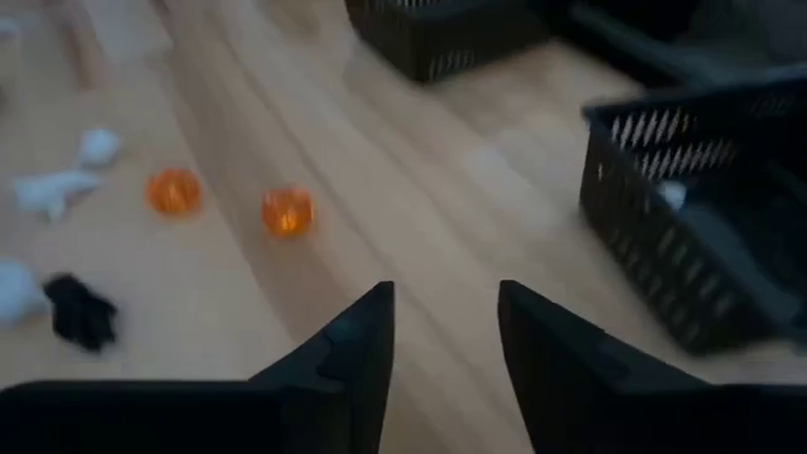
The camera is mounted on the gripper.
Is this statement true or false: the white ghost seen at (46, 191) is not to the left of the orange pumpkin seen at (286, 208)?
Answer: false
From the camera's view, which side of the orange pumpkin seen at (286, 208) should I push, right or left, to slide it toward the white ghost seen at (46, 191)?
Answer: right
